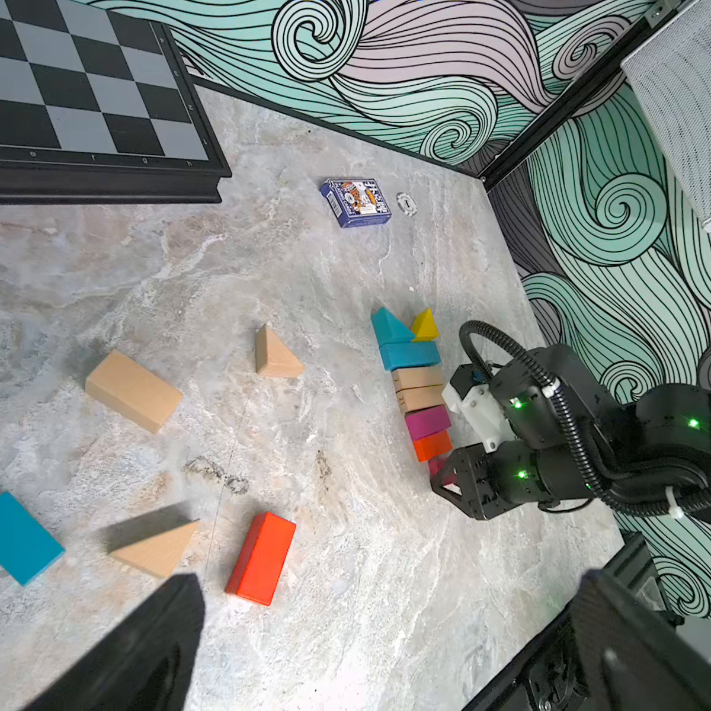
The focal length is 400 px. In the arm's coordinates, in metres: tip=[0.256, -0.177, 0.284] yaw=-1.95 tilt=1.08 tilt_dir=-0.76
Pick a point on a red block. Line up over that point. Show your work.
Red block: at (256, 573)
Where the gripper would land: (174, 590)
Gap right in the image: about 0.051 m
Gap up in the image: about 0.011 m
Image right, in the arm's axes = (cos(yaw), sin(yaw)) = (cos(-1.95), sin(-1.95)) = (-0.370, -0.929)
Image up, in the arm's axes = (-sin(yaw), cos(yaw)) = (0.929, -0.370)
Move = gap right * image right + gap up * image up = 0.051 * (-0.370, -0.929) + 0.011 * (0.929, -0.370) = (-0.009, -0.051) m
Target = tip + move = (0.256, -0.177) + (-0.009, -0.051) = (0.247, -0.228) m
Length of the move = sqrt((-0.009)^2 + (-0.051)^2) = 0.052 m
Lined up before moving (within 0.02 m)? 0.052 >= 0.02, so no
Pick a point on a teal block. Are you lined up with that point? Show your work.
Teal block: at (3, 527)
Where the gripper would land: (174, 590)
Gap right in the image: about -0.105 m
Gap up in the image: about 0.032 m
Image right, in the arm's axes = (cos(yaw), sin(yaw)) = (cos(-1.95), sin(-1.95)) = (-0.370, -0.929)
Image up, in the arm's axes = (-sin(yaw), cos(yaw)) = (0.929, -0.370)
Move = gap right * image right + gap up * image up = -0.105 * (-0.370, -0.929) + 0.032 * (0.929, -0.370) = (0.069, 0.086) m
Target = tip + move = (0.256, -0.177) + (0.069, 0.086) = (0.325, -0.091) m
Length of the move = sqrt(0.069^2 + 0.086^2) = 0.110 m
Lined up (within 0.02 m)? 0.110 >= 0.02, so no
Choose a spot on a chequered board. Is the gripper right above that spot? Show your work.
Chequered board: at (3, 80)
Where the gripper would land: (174, 590)
Gap right in the image: about -0.204 m
Gap up in the image: about 0.329 m
Image right, in the arm's axes = (cos(yaw), sin(yaw)) = (cos(-1.95), sin(-1.95)) = (-0.370, -0.929)
Image up, in the arm's axes = (-sin(yaw), cos(yaw)) = (0.929, -0.370)
Move = gap right * image right + gap up * image up = -0.204 * (-0.370, -0.929) + 0.329 * (0.929, -0.370) = (0.381, 0.068) m
Target = tip + move = (0.256, -0.177) + (0.381, 0.068) = (0.637, -0.109) m
Length of the move = sqrt(0.381^2 + 0.068^2) = 0.387 m
Lined up (within 0.02 m)? 0.387 >= 0.02, so no
